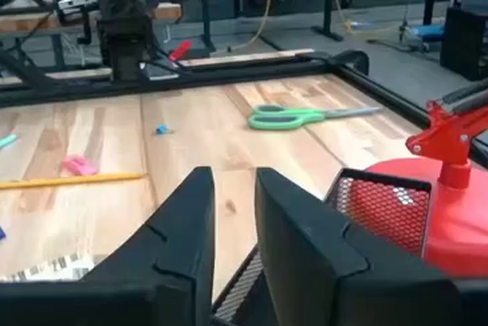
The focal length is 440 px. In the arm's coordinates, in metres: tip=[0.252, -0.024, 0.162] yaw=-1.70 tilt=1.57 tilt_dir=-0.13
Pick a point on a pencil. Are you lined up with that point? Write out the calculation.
Pencil: at (113, 177)
Going straight down, the gripper lands: below the image
Offset right in the image ≈ -0.118 m
Offset up in the image ≈ 0.332 m
Image right, in the arm's axes = (cos(yaw), sin(yaw)) = (cos(-1.70), sin(-1.70)) = (-0.129, -0.992)
Image up, in the arm's axes = (-sin(yaw), cos(yaw)) = (0.992, -0.129)
Move = offset right · image right + offset up · image up = -0.118 · (-0.129, -0.992) + 0.332 · (0.992, -0.129) = (0.345, 0.074) m
Target = tip + move = (0.252, -0.024) + (0.345, 0.074) = (0.597, 0.050) m
Distance to move = √(0.345² + 0.074²) = 0.353 m
Lined up (within 0.02 m)? 0.353 ≥ 0.02, so no
